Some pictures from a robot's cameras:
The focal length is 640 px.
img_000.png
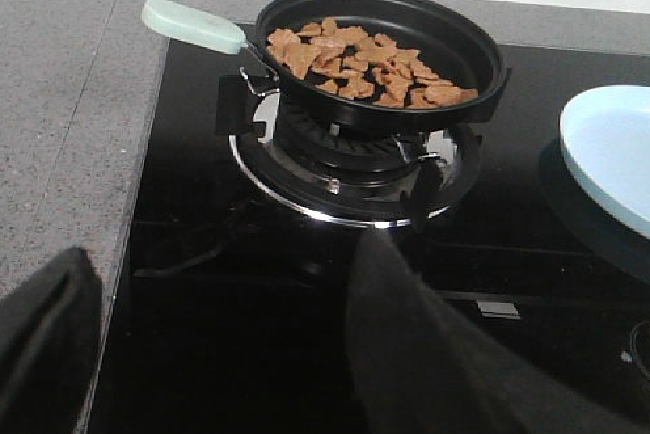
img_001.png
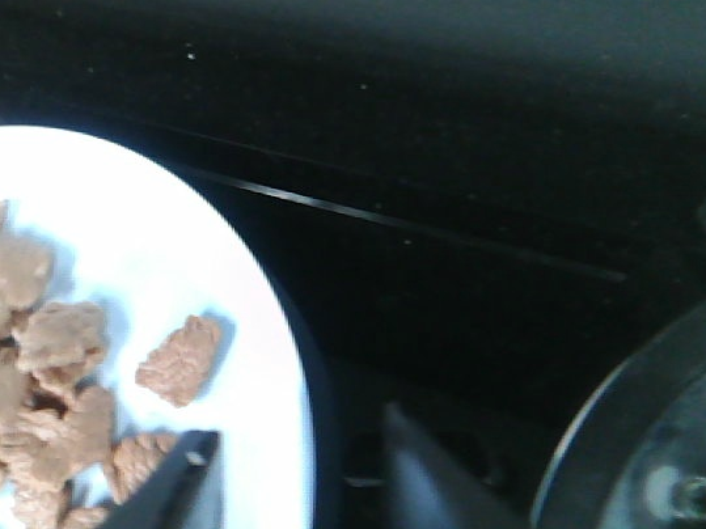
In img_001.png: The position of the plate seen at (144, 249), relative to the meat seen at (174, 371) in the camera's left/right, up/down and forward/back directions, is 1.1 cm to the left, 3.3 cm up and 1.3 cm forward.
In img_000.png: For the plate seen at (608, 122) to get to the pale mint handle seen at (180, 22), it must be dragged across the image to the left.
